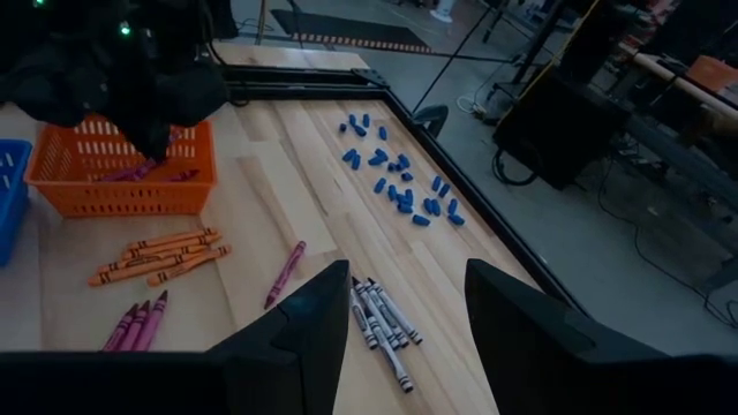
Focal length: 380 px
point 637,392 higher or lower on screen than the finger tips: Lower
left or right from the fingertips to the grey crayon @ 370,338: Left
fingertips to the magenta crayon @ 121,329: Left 0.22 metres, down 0.14 metres, forward 0.16 metres
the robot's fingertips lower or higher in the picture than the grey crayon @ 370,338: Higher
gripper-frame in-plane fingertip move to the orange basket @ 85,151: Left 0.32 metres, down 0.03 metres
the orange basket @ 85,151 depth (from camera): 0.40 metres
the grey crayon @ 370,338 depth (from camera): 0.37 metres
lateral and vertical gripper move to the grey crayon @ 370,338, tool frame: Left 0.01 metres, down 0.20 metres
